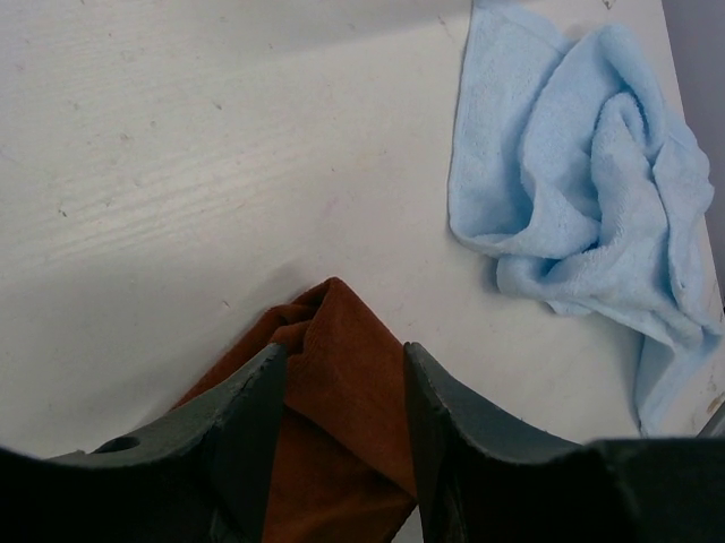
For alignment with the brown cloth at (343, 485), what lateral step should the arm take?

It comes to 5 millimetres to the left.

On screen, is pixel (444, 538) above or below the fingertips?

Pixel (444, 538) appears below the fingertips in the frame.

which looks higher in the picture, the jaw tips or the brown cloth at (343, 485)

In the picture, the jaw tips appear higher than the brown cloth at (343, 485).

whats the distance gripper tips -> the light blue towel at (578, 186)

249 millimetres away.

